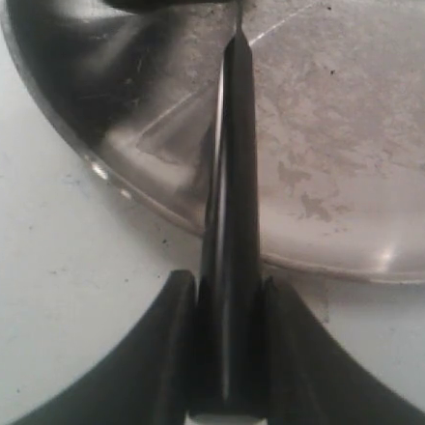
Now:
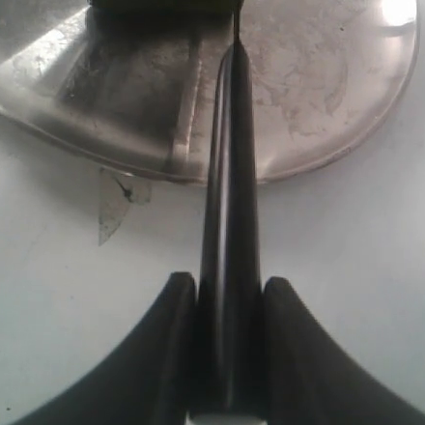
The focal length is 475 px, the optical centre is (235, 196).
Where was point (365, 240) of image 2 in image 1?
out of view
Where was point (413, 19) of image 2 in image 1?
out of view
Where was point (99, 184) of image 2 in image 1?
hidden
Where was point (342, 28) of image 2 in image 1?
out of view
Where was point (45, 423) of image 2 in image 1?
on the gripper
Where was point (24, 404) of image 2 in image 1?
out of view
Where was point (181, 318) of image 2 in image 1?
on the gripper
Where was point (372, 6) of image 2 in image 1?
out of view
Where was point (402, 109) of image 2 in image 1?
out of view
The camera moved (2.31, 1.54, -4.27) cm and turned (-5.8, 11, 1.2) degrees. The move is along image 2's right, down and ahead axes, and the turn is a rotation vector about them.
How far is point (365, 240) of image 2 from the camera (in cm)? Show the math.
Match in image 1: out of view, so can't triangulate
Depth ~ 22.3 cm
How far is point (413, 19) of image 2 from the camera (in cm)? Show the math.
Match in image 1: out of view, so can't triangulate
Depth ~ 26.9 cm
